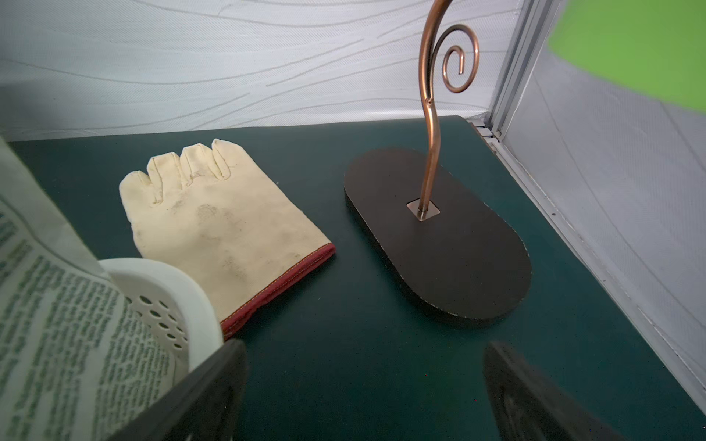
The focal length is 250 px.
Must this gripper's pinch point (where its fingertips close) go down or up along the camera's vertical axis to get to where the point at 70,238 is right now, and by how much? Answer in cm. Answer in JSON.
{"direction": "up", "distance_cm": 4.2}

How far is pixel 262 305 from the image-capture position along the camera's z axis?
21.2 centimetres

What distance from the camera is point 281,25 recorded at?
0.344 metres

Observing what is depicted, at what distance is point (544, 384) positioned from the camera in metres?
0.071

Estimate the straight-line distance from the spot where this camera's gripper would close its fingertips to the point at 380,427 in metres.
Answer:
0.102

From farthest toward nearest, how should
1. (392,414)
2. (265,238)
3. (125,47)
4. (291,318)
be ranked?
(125,47), (265,238), (291,318), (392,414)

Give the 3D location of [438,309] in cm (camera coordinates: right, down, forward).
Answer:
(6.2, 6.9, 19.4)

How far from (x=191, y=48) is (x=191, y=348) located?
0.409 meters

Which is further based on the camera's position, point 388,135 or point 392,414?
point 388,135

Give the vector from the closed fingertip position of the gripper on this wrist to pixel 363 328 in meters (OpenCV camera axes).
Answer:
(0.003, 0.035, 0.106)

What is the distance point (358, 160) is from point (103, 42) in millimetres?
385

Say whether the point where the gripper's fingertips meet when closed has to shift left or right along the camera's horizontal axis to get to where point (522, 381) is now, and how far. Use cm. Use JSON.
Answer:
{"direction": "right", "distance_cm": 4.8}

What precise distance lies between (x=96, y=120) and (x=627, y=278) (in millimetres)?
737

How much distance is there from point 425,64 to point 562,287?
218 millimetres

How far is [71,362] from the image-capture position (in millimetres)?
87

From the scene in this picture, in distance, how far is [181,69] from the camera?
1.209ft

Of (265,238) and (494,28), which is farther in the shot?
(494,28)

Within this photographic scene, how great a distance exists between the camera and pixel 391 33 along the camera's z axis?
13.96 inches

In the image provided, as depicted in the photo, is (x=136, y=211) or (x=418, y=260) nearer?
(x=418, y=260)

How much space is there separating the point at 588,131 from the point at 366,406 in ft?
1.168

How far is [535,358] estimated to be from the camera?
187 mm

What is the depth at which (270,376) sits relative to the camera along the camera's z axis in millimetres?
178

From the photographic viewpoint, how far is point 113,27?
1.085 feet

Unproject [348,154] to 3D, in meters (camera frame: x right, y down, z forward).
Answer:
(-0.017, -0.084, 0.369)

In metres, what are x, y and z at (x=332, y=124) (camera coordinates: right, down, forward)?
(-0.047, -0.147, 0.428)

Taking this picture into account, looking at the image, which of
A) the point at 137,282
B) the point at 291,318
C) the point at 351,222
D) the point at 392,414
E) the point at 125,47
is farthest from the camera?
the point at 125,47

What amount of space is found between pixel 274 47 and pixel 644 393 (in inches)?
20.05
